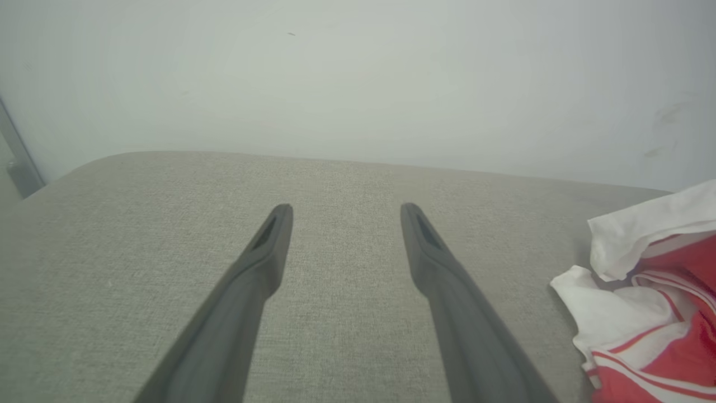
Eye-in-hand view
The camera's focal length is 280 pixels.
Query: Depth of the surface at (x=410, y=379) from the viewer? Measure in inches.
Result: 6.6 in
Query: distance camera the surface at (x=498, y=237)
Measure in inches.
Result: 11.4 in
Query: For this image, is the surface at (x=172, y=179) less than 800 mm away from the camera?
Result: yes
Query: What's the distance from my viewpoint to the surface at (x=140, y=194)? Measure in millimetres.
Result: 300 mm
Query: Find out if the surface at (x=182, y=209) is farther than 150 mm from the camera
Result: yes
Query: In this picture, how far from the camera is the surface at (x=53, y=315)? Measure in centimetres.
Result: 17.5 cm
